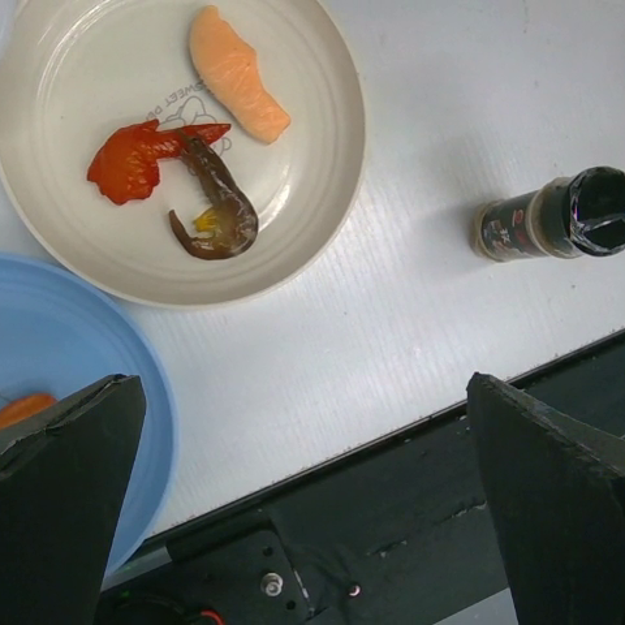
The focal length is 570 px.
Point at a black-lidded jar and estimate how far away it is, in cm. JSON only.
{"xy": [578, 218], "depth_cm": 25.3}
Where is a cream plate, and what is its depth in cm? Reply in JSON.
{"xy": [95, 74], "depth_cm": 30.8}
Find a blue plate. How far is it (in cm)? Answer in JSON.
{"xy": [42, 335], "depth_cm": 31.5}
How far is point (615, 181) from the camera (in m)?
0.26
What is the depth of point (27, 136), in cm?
29.8
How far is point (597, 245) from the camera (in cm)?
25.6
